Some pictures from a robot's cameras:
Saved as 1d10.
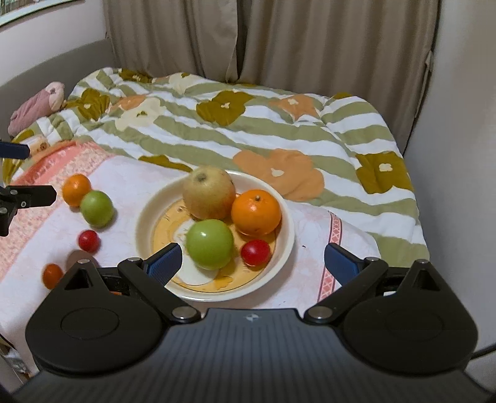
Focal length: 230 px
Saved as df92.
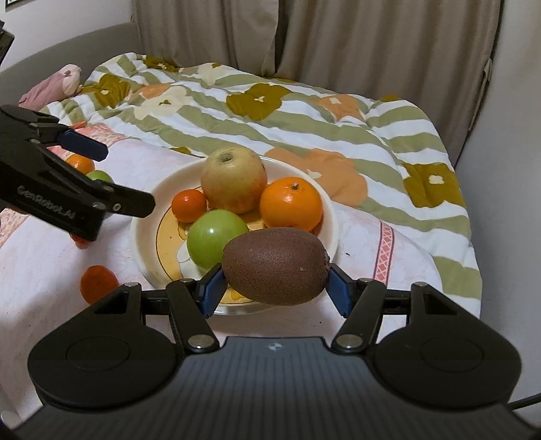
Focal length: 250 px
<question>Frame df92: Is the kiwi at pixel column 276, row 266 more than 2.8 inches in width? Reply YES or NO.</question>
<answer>NO</answer>
